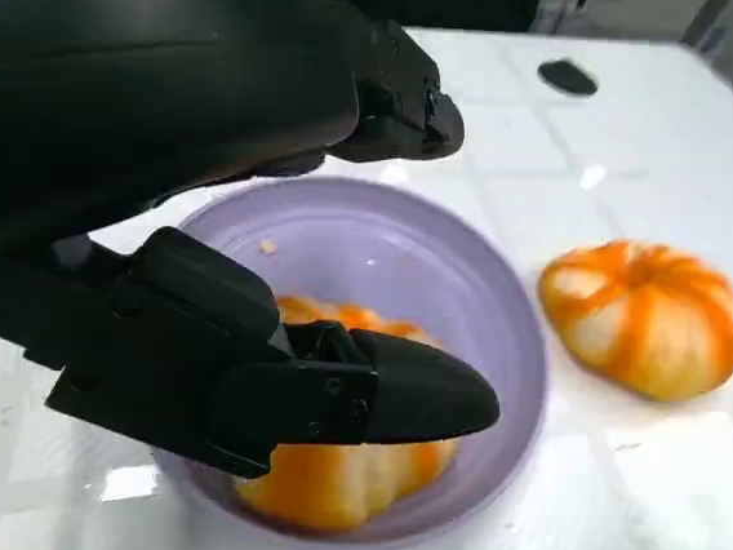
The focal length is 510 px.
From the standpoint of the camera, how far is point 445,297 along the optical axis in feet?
0.94

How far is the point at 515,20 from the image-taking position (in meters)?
0.69

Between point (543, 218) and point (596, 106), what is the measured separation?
181mm

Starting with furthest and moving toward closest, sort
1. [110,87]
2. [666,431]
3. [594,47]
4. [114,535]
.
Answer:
[594,47] → [666,431] → [114,535] → [110,87]

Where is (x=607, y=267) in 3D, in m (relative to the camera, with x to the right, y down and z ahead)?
(0.137, -0.004, 0.289)

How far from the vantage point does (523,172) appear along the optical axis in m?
0.38

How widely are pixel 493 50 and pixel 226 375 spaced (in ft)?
1.61

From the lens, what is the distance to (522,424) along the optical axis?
231 mm

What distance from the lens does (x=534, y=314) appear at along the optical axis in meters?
0.26

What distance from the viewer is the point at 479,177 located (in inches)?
14.42

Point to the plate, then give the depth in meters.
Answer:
(488, 307), 0.279 meters

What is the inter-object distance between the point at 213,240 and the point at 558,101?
33.9 cm

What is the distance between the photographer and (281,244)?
291 millimetres

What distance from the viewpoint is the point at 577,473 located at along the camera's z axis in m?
0.24

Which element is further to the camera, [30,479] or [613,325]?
[613,325]

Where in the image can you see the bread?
[336, 480]

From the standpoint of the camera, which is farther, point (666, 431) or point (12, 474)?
point (666, 431)

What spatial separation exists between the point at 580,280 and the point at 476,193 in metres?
0.10

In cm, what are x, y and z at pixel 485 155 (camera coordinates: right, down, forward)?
(9.0, -9.1, 38.5)
